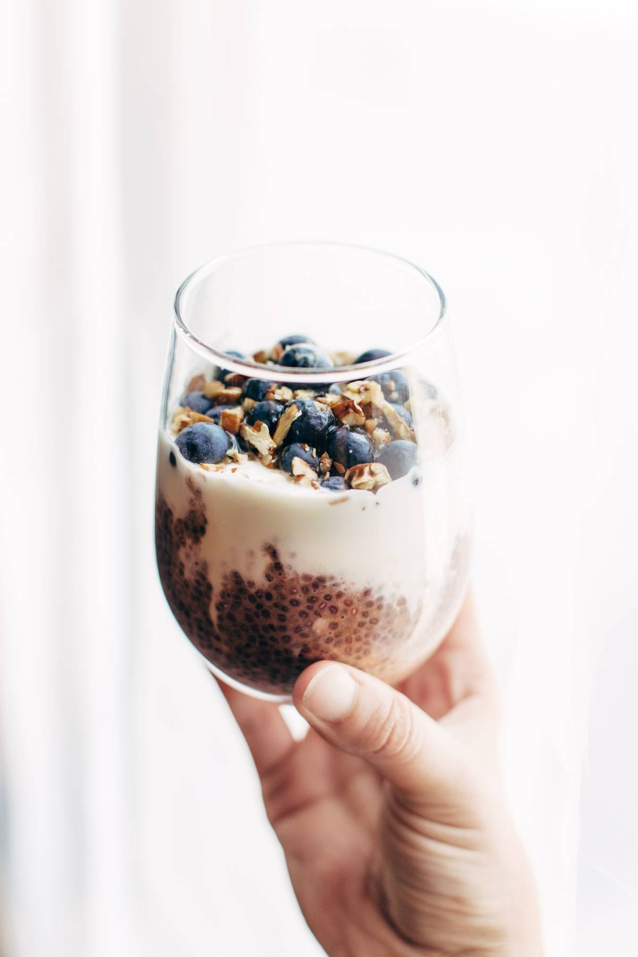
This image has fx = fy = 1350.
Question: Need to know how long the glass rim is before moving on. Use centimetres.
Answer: around 7.1 centimeters

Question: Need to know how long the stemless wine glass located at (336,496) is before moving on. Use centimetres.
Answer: around 12.2 centimeters

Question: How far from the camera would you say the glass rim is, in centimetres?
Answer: around 34.2 centimeters

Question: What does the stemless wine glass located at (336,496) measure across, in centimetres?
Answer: around 8.2 centimeters

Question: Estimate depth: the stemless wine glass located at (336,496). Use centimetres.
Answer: around 34.6 centimeters

